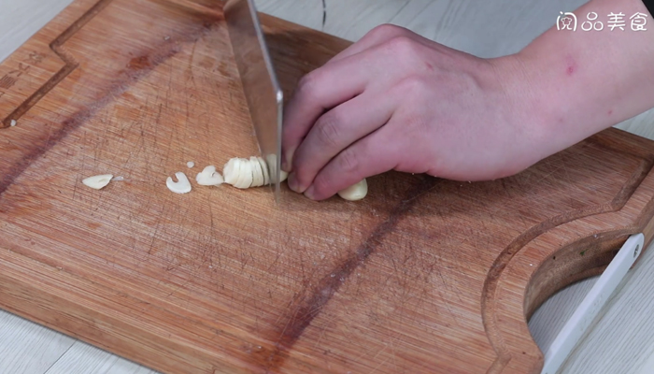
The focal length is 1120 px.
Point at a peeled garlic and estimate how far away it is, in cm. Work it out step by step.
Position in the image: (249, 172)
Endpoints: (222, 172), (287, 174)
Size in pixels = sqrt((287 - 222)^2 + (174 - 172)^2) = 65 px
Real size ≈ 3.0 cm
Depth = focal length * real size / size in pixels = 1120 * 3.0 / 65 = 51.7 cm
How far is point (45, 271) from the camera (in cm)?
47.9
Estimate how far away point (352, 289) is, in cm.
48.7
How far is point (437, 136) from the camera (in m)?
0.499
